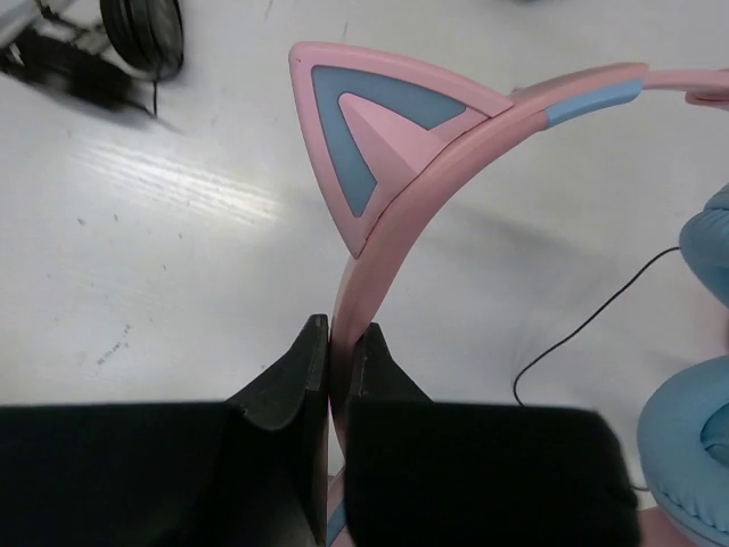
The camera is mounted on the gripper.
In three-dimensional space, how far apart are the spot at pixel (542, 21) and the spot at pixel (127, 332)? 0.462 m
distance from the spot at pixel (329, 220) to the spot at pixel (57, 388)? 0.263 m
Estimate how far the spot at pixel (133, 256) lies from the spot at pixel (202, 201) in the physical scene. 0.072 m
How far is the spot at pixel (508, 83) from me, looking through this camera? 0.411 m
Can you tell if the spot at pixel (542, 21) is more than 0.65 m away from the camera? No
